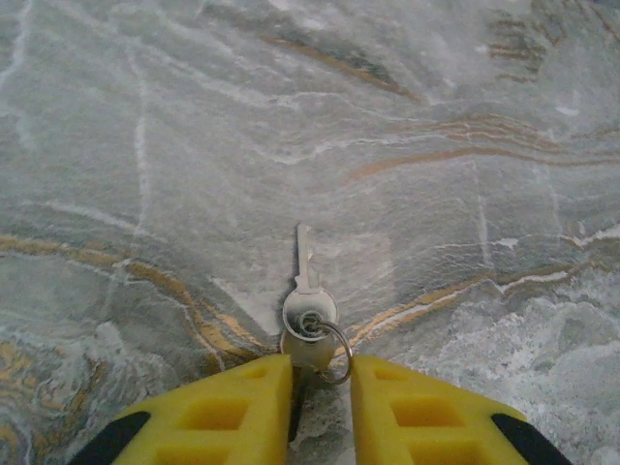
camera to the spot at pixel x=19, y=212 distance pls 8.2 centimetres.
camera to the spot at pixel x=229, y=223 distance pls 9.9 centimetres.
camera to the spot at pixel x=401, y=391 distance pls 7.1 centimetres.
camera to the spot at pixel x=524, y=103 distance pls 15.2 centimetres.
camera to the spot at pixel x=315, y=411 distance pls 9.9 centimetres.
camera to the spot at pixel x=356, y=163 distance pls 11.6 centimetres.
